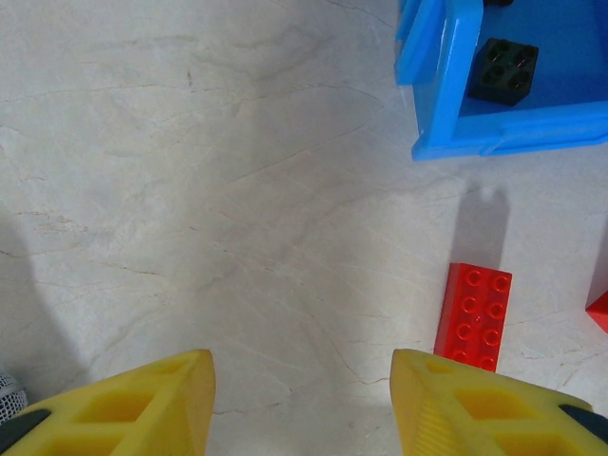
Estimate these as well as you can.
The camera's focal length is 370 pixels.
Q: Suppose the gripper picks items starting from the bottom of the frame and working up. Which of the red lego located at (471, 323) or the small black lego located at (501, 76) does it pick first?
A: The red lego.
Q: Reading the photo as a north-up map, which of the red lego located at (471, 323) or the small black lego located at (501, 76) would you reach first when walking in from its northern edge?
A: The small black lego.
Q: Which side should I shove the red lego located at (471, 323) from, right or left, so it slides out of the frame across the closer side edge?
A: Left.
